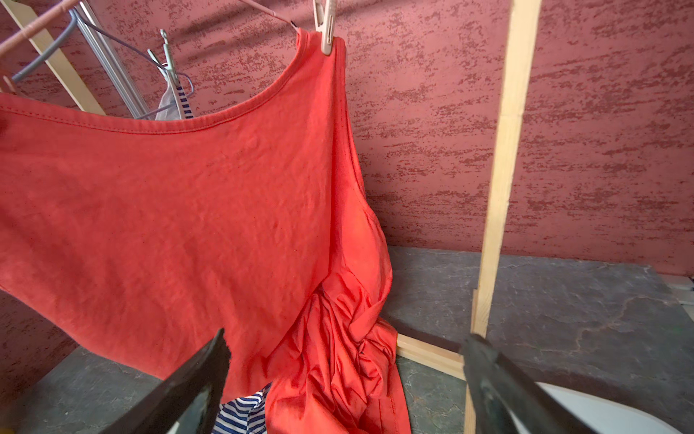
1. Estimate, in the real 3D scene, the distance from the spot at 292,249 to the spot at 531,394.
~11.4 inches
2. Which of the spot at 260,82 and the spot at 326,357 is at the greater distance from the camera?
The spot at 260,82
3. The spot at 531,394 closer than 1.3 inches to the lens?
No
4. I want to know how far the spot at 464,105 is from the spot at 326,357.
~16.7 inches
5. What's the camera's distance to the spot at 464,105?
~15.6 inches
